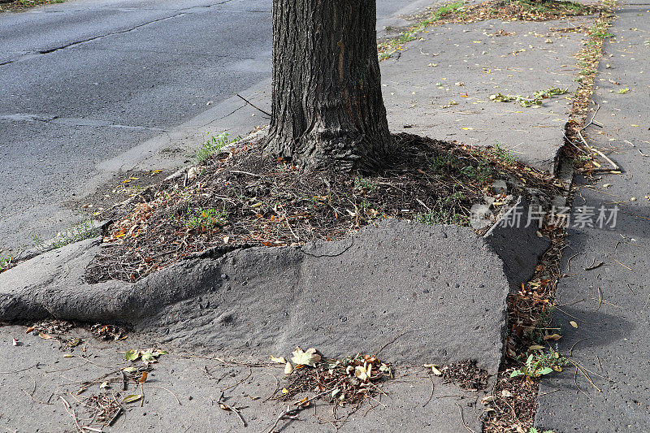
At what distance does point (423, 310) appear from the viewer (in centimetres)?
305

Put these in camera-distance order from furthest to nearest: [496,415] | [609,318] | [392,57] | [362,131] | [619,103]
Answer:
[392,57]
[619,103]
[362,131]
[609,318]
[496,415]

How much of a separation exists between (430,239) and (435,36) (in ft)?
27.5

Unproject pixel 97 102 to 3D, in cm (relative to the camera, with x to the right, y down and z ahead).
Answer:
(-295, -148, 717)

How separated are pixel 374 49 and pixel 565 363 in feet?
8.05

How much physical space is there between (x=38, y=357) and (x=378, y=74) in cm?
290

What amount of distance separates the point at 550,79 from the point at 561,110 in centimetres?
144

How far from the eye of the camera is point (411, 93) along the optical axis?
7.48 m

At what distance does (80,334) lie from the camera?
10.8ft

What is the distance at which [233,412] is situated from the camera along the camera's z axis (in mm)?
2658

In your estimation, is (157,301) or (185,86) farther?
(185,86)

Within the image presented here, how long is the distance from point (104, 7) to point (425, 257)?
43.9ft

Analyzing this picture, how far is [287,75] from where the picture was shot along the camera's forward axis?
13.0 feet

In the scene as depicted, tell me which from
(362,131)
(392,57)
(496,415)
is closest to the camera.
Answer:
(496,415)

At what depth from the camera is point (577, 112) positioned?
639cm

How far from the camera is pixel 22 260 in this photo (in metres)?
3.95

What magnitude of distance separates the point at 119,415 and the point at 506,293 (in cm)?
211

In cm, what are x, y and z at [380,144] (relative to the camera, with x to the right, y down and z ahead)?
(42, -55, 418)

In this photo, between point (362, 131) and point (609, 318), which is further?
point (362, 131)

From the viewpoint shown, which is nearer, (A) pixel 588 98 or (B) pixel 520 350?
(B) pixel 520 350

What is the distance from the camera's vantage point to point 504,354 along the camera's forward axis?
112 inches

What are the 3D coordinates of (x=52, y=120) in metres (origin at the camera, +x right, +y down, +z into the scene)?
(-3.24, -1.14, 6.57)

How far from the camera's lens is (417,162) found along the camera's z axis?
4.28m
